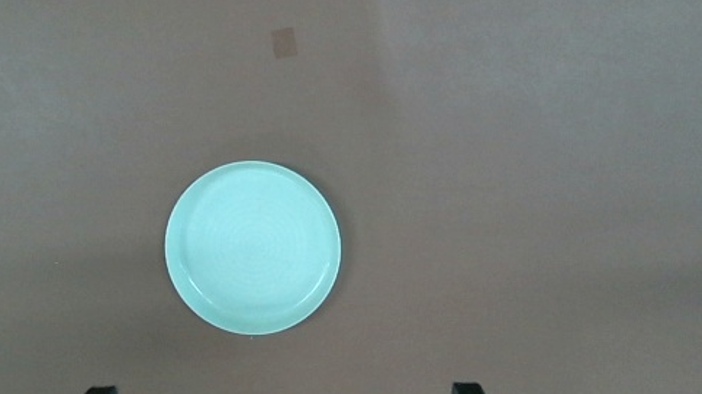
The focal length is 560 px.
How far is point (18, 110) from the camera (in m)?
0.597
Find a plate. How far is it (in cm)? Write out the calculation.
Location: (253, 241)
Edge pixels: (190, 186), (313, 309)
Span in the image = √((313 − 190)² + (309 − 186)²) = 174 px
Physical span ≈ 18.5 cm
Distance from the camera = focal length × physical span / span in the image = 560 × 18.5 / 174 = 59.5 cm
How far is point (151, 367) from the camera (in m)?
0.620
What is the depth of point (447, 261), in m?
0.599
